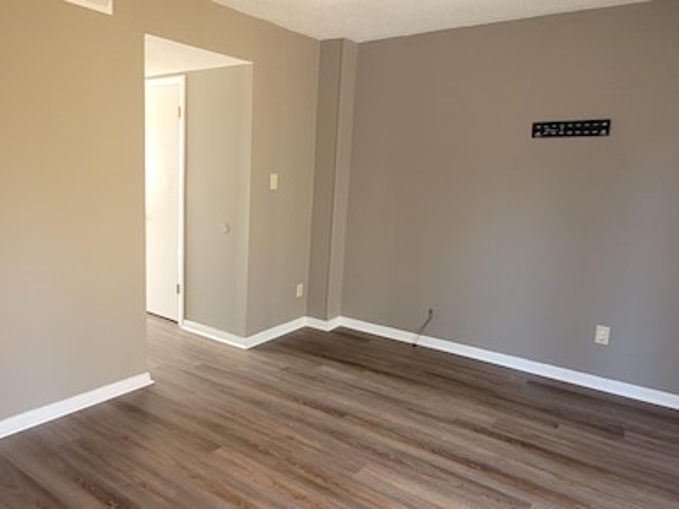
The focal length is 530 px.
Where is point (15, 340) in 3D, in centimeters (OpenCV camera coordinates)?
(-152, 40, 236)

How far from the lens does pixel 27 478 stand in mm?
2069

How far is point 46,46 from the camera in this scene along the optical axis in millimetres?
2255

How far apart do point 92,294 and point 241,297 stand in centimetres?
123

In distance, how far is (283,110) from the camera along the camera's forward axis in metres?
3.73

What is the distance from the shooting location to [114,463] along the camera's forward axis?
2.22m

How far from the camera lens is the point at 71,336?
8.53ft

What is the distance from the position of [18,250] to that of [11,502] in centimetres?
107

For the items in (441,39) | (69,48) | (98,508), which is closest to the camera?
(98,508)

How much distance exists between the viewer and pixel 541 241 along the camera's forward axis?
3.50 meters

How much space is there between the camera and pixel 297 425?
270 centimetres

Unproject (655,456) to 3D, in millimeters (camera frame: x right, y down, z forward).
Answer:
(1482, 960, 2671)

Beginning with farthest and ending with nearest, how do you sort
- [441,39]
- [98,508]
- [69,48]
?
[441,39] > [69,48] > [98,508]

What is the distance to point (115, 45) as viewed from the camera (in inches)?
99.7

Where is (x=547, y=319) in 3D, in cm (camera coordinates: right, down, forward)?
(132, 42, 356)

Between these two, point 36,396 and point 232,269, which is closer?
point 36,396

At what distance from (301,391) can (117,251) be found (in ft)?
4.31

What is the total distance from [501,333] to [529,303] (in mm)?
290

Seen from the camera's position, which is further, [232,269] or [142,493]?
[232,269]

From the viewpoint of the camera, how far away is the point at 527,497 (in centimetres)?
225

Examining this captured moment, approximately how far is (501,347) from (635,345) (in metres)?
0.78

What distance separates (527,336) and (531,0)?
6.71 ft

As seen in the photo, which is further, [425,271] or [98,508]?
[425,271]
